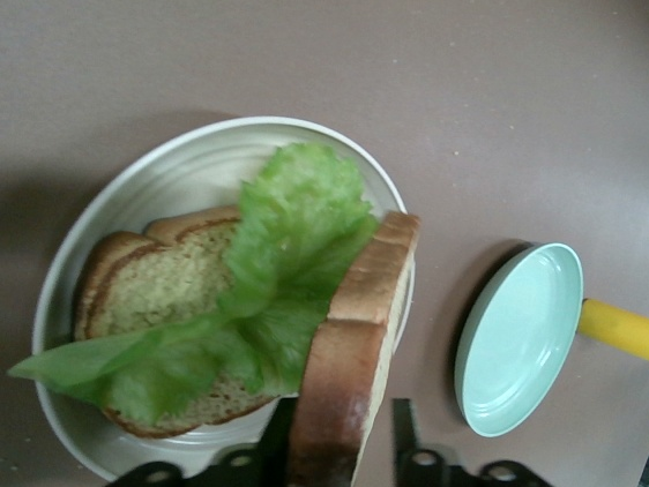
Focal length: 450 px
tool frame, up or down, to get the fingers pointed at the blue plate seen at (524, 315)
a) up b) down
b
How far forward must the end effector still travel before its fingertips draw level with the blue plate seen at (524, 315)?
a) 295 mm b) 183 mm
a
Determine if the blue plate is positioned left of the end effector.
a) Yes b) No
b
